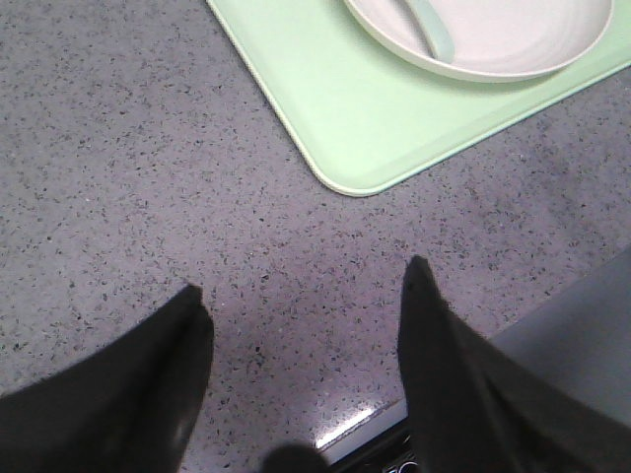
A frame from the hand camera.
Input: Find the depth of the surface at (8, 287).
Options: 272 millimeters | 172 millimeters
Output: 272 millimeters
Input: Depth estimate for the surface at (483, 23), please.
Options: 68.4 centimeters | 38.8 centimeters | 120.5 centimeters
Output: 38.8 centimeters
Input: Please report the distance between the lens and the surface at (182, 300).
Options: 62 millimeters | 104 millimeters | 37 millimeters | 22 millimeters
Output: 104 millimeters
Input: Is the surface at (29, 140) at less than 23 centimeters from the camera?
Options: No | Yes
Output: No
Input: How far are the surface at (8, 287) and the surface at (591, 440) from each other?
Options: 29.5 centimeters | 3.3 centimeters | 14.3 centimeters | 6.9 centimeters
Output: 29.5 centimeters
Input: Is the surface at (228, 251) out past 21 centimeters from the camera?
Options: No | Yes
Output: Yes
